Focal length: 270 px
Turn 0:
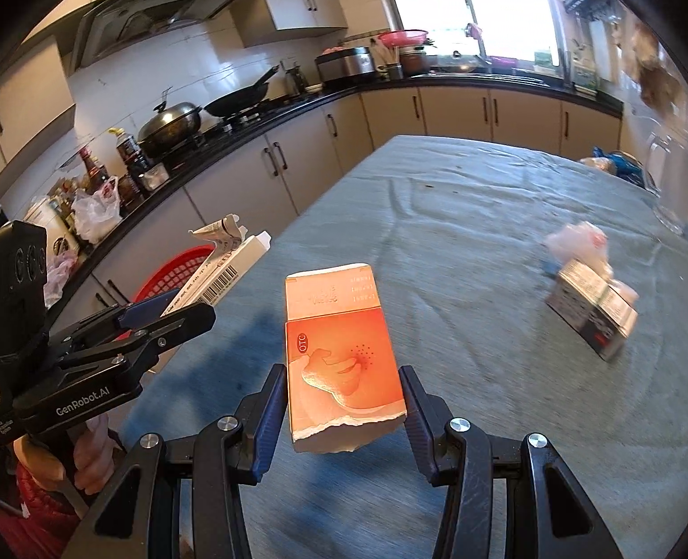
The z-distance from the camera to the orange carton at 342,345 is 11.4 cm.
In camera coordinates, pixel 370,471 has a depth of 13.4 cm.
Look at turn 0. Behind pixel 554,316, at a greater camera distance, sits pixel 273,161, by 82.4 cm.
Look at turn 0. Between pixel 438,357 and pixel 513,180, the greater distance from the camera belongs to pixel 513,180.
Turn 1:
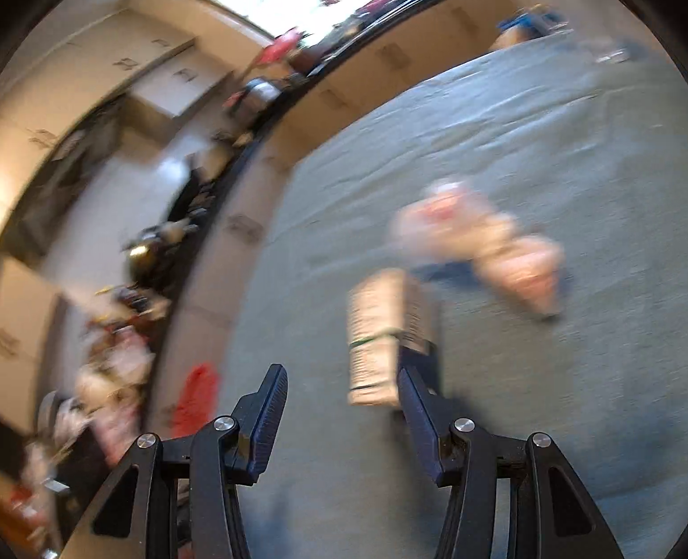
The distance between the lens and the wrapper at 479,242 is 13.7 cm.
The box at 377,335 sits 14.3 cm from the camera.
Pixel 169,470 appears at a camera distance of 5.5 cm.
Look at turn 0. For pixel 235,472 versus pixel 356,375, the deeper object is pixel 356,375.
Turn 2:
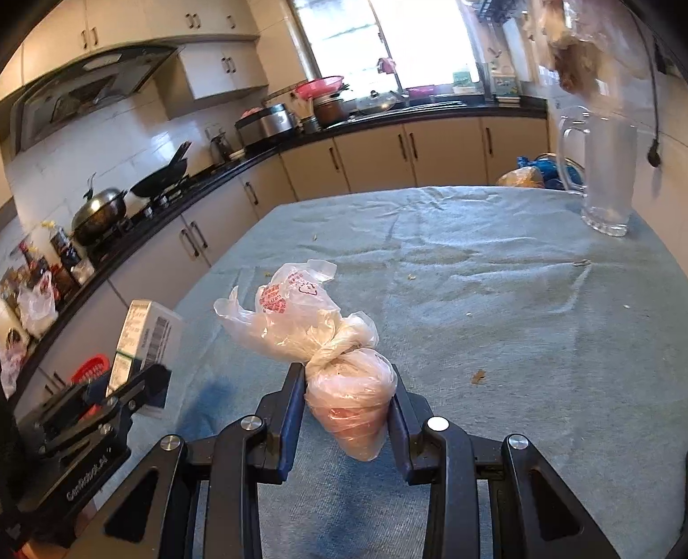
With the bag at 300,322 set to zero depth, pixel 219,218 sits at 97.6 cm.
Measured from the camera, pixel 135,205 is 109.6 cm away.
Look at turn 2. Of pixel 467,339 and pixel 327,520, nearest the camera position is pixel 327,520.
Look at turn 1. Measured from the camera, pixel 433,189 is 22.7 cm away.
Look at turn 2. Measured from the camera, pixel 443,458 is 6.0 cm away.
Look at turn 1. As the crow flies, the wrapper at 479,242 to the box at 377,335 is 7.7 cm.
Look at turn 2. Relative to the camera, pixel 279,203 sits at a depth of 147.4 cm.
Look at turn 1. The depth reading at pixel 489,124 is 21.1 cm.
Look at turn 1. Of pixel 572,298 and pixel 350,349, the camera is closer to pixel 572,298.
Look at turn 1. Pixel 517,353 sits 12.3 cm from the camera.
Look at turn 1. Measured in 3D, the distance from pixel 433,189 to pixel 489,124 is 9.9 cm.
